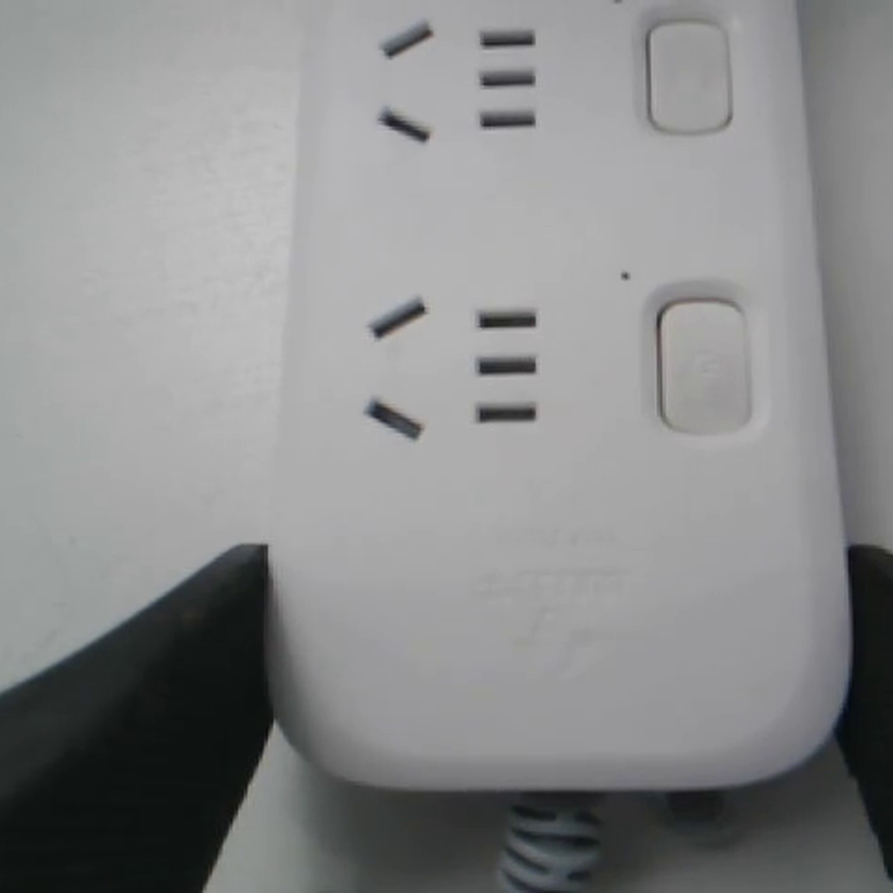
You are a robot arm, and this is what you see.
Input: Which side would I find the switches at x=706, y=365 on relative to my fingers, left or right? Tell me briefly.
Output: Right.
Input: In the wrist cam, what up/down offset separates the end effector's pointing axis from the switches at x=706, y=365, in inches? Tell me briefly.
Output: Estimate: 1.5 inches up.
